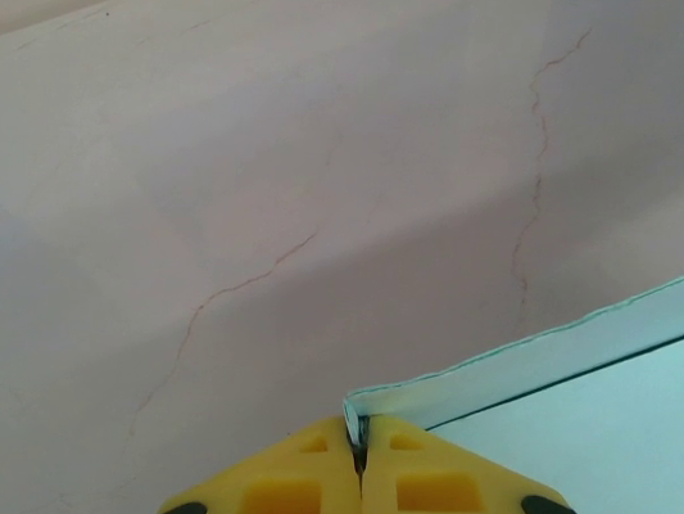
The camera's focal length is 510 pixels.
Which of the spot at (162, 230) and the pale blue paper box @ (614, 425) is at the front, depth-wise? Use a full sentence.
Looking at the spot at (162, 230) and the pale blue paper box @ (614, 425), the camera sits closer to the pale blue paper box @ (614, 425).

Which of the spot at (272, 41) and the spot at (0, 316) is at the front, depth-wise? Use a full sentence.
Looking at the spot at (272, 41) and the spot at (0, 316), the camera sits closer to the spot at (0, 316).

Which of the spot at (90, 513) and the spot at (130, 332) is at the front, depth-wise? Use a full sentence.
Looking at the spot at (90, 513) and the spot at (130, 332), the camera sits closer to the spot at (90, 513).

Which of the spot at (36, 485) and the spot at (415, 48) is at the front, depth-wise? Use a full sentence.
Looking at the spot at (36, 485) and the spot at (415, 48), the camera sits closer to the spot at (36, 485).

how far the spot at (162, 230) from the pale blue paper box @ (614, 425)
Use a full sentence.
As the crow flies, the spot at (162, 230) to the pale blue paper box @ (614, 425) is 23.1 cm.

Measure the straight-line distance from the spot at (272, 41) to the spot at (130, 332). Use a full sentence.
The 3D distance between the spot at (272, 41) and the spot at (130, 332) comes to 21.9 cm.

